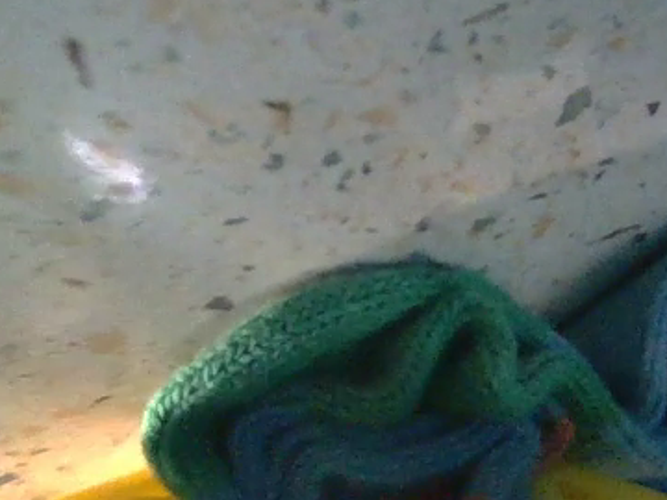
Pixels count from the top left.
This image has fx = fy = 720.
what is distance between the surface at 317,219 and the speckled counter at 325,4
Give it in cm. My estimate is 2.2 cm.
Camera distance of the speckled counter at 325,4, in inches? Somewhere near 2.1 in.
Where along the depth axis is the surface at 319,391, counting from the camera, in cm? The surface at 319,391 sits about 7.9 cm away.
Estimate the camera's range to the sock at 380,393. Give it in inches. Maybe 3.1 in.
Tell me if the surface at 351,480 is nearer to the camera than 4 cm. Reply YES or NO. NO
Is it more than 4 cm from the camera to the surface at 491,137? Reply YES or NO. YES
